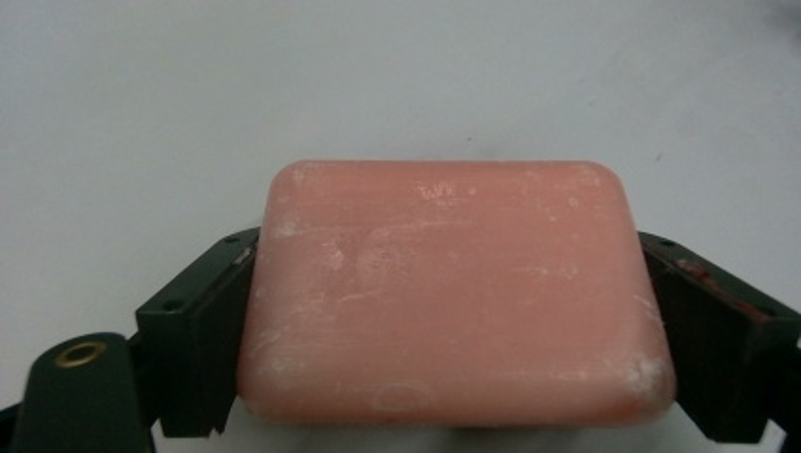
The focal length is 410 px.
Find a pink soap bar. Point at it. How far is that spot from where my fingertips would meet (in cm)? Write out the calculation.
Where the fingertips would meet: at (435, 253), depth ≈ 11.4 cm
Pink soap bar: at (452, 308), depth ≈ 7.1 cm
Forward = object depth - fingertip depth = 7.1 - 11.4 = -4.3 cm
Right of the fingertips ≈ -0.1 cm
Down from the fingertips ≈ 0.7 cm
Total distance = sqrt(forward^2 + right^2 + down^2) = sqrt((-4.3)^2 + (-0.1)^2 + 0.7^2) = 4.4 cm
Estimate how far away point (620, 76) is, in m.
0.141
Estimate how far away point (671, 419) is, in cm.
8.0
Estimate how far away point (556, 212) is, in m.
0.079
